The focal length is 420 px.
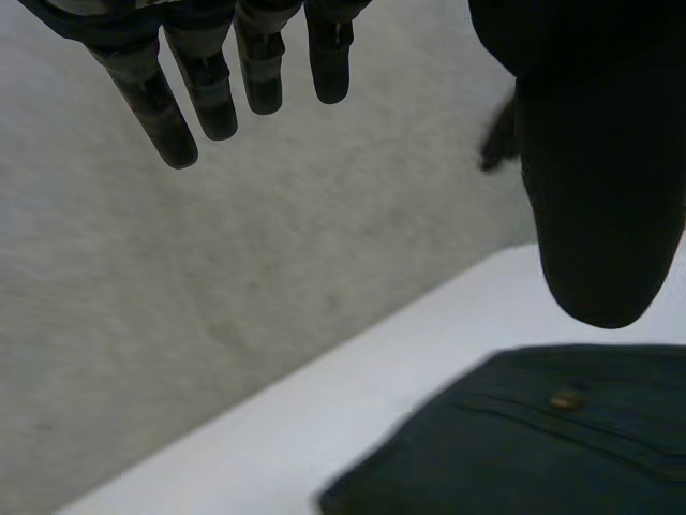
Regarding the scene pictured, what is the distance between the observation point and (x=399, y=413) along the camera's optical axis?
453mm

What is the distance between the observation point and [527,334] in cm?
53.3

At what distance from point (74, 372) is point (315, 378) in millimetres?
315

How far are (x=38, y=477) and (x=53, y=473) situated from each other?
15mm

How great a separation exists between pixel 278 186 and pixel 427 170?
319 mm

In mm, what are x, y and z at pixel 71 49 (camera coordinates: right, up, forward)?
(-352, 273, 538)

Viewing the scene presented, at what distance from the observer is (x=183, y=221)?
23.64 inches

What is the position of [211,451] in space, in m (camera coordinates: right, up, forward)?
(-0.166, -0.238, 0.525)

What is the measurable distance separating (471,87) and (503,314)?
0.543 metres

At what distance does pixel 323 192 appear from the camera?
0.715m

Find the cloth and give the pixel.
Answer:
(557, 440)

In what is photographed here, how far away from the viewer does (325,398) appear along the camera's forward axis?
549 mm

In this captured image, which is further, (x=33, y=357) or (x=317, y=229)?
(x=317, y=229)

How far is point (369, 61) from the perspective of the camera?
2.546ft

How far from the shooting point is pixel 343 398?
1.738 feet

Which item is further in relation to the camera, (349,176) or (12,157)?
(349,176)

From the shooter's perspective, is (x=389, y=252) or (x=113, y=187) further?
(x=389, y=252)

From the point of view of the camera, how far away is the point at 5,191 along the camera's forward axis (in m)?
0.500
